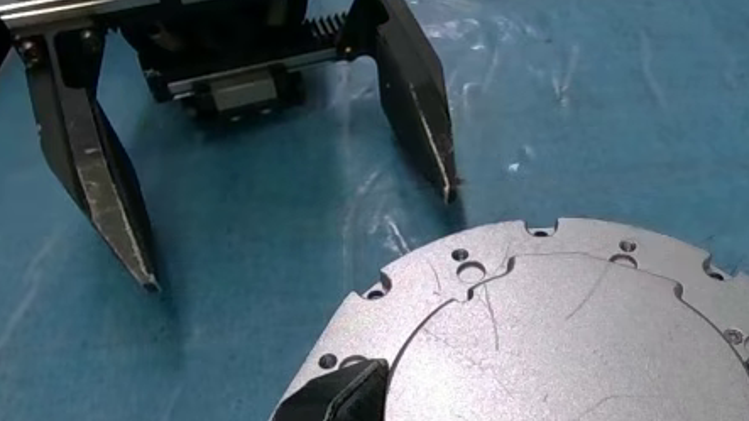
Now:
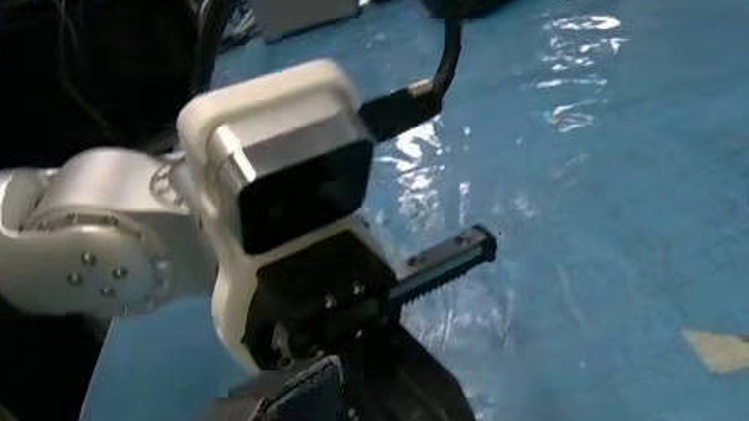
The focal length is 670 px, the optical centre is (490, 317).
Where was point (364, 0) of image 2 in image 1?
out of view
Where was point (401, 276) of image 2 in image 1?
moved
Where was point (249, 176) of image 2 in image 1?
out of view
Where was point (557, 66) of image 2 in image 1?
out of view
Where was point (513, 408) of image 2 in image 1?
[563, 173]
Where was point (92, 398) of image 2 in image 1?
[15, 60]
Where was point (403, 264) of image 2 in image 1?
moved
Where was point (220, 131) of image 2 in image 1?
out of view
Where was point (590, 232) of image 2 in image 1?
[685, 4]
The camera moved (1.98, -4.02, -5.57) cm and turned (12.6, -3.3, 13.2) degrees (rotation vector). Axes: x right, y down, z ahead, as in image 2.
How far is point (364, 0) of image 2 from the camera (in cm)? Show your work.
In image 1: out of view, so can't triangulate
Estimated depth ≈ 85.9 cm
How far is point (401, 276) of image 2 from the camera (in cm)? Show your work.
In image 1: it moved, so can't triangulate
Estimated depth ≈ 21.5 cm
